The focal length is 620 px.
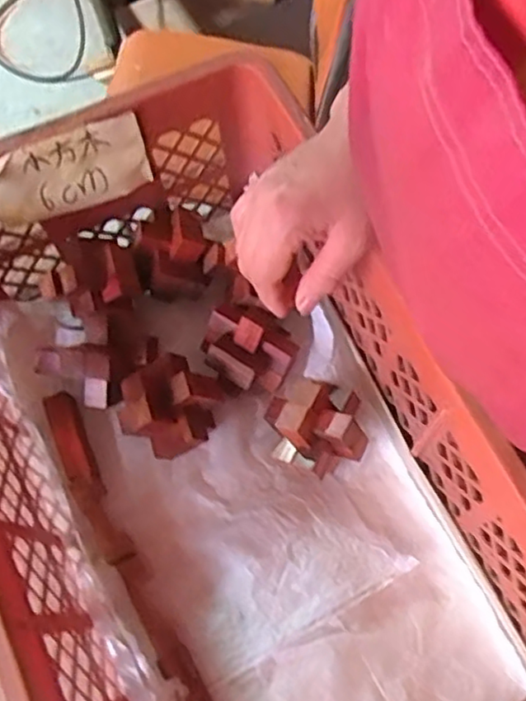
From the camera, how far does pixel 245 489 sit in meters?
0.540

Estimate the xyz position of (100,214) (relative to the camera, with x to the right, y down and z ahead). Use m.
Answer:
(-0.141, -0.116, 0.581)

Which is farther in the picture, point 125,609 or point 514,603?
point 125,609

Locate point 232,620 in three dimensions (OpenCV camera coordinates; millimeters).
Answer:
(-25, 223, 496)

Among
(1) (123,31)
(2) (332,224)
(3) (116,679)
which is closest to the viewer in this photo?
(2) (332,224)

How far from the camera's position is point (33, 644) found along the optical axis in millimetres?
373

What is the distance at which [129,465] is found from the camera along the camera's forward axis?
55.7 centimetres

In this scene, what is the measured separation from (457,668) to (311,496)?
7.27 inches

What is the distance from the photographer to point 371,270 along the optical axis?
45.1cm

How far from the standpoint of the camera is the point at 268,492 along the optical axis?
1.763 feet

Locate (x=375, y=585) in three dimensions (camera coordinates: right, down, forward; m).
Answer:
(0.093, 0.194, 0.490)

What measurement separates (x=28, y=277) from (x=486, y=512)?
45.4 centimetres

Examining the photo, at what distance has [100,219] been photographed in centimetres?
58.6

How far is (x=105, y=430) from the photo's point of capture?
563 millimetres

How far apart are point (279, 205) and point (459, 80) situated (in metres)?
0.202

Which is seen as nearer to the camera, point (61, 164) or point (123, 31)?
point (61, 164)

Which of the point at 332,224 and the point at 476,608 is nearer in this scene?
the point at 332,224

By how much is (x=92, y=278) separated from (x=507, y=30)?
0.437 m

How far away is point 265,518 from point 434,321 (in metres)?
0.292

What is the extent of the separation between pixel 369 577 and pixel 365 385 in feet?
0.552

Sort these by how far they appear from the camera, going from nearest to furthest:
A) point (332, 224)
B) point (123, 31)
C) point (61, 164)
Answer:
point (332, 224)
point (61, 164)
point (123, 31)

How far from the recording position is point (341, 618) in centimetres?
49.0

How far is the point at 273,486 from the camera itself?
1.771 ft
